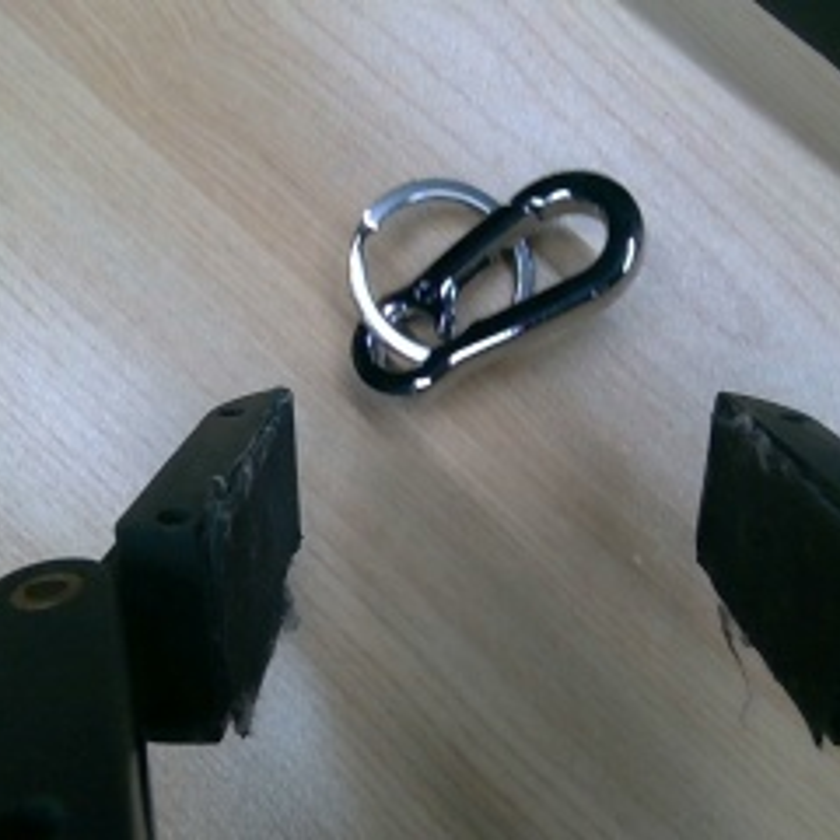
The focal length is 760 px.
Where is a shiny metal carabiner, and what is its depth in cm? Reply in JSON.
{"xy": [568, 194], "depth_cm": 11.5}
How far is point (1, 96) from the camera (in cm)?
13.0
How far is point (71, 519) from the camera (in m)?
0.12
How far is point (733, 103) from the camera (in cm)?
12.8
